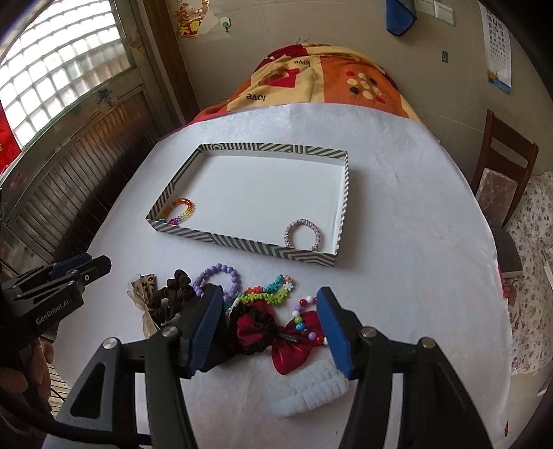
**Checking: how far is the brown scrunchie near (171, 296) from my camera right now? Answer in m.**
Approx. 0.256 m.

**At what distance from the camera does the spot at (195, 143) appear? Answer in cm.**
Approx. 49.1 cm.

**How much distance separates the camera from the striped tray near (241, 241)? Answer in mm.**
Approx. 287 mm.

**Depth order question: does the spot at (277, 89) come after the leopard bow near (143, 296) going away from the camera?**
Yes.

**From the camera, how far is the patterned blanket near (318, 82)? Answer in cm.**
Approx. 46.3 cm.

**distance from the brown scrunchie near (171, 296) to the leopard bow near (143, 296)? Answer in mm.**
Approx. 50 mm.

